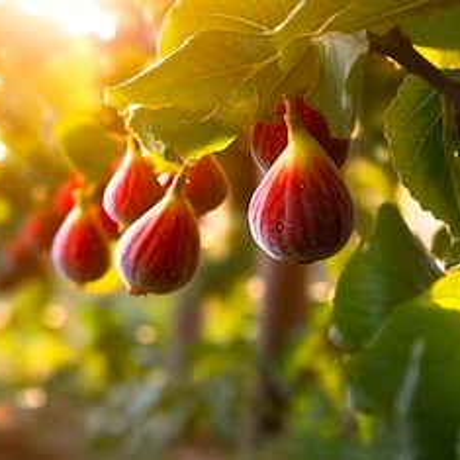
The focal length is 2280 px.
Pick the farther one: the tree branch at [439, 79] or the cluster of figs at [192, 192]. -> the cluster of figs
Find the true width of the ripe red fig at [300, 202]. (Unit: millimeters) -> about 45 millimeters
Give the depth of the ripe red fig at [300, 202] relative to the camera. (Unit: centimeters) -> about 101.8 centimeters
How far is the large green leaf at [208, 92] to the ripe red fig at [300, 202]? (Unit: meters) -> about 0.065 meters
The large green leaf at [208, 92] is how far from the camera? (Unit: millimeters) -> about 1003 millimeters
